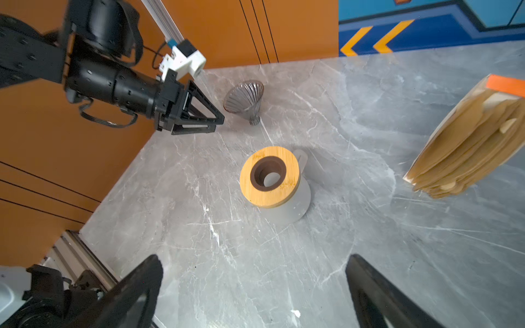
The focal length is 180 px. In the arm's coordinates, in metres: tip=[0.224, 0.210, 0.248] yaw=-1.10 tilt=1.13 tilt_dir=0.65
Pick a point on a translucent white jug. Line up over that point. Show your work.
Translucent white jug: pixel (297, 208)
Spot straight below the gripper: (313, 288)
Error right in the image ≈ -0.002 m
Error up in the image ≈ 0.101 m
Image right, in the arm's axes = (cos(yaw), sin(yaw)) = (cos(-1.10), sin(-1.10)) = (0.454, -0.891)
Image up, in the arm's axes = (-sin(yaw), cos(yaw)) = (0.891, 0.454)
Move = error right * image right + error up * image up = -0.002 * (0.454, -0.891) + 0.101 * (0.891, 0.454) = (0.089, 0.048) m
New position = tip + move = (0.224, 0.210) + (0.089, 0.048) = (0.313, 0.258) m
Length of the move = sqrt(0.089^2 + 0.048^2) = 0.101 m
Lined up before the move (within 0.02 m)? 0.101 >= 0.02, so no
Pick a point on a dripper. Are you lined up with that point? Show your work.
Dripper: pixel (245, 97)
Spot straight below the gripper: (313, 288)
Error right in the image ≈ -0.095 m
Error up in the image ≈ 0.397 m
Image right, in the arm's axes = (cos(yaw), sin(yaw)) = (cos(-1.10), sin(-1.10)) = (0.454, -0.891)
Image up, in the arm's axes = (-sin(yaw), cos(yaw)) = (0.891, 0.454)
Move = error right * image right + error up * image up = -0.095 * (0.454, -0.891) + 0.397 * (0.891, 0.454) = (0.311, 0.265) m
New position = tip + move = (0.224, 0.210) + (0.311, 0.265) = (0.535, 0.475) m
Length of the move = sqrt(0.311^2 + 0.265^2) = 0.409 m
Lined up (within 0.02 m)? 0.409 >= 0.02, so no
